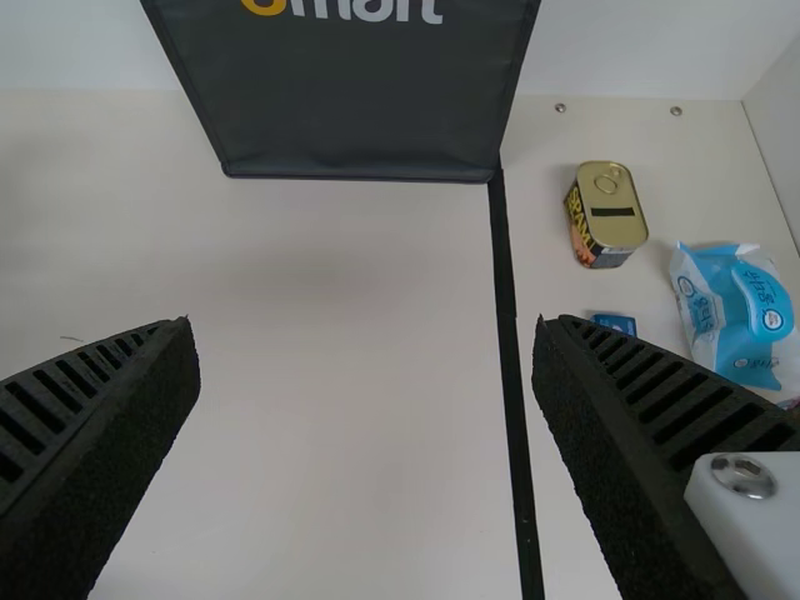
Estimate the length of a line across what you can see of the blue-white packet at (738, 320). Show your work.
Actual size ≈ 13.3 cm
Opposite edges: (719, 246), (756, 387)
Apparent size = sqrt((756 - 719)^2 + (387 - 246)^2) = 146 px
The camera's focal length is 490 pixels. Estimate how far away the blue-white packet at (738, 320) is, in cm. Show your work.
Distance = focal length * actual size / apparent size = 490 * 13.3 / 146 = 44.6 cm
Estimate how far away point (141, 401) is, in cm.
8.8
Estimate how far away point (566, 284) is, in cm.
48.7
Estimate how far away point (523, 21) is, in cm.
37.7
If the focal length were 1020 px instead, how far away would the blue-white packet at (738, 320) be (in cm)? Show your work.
Distance = focal length * actual size / apparent size = 1020 * 13.3 / 146 = 92.9 cm
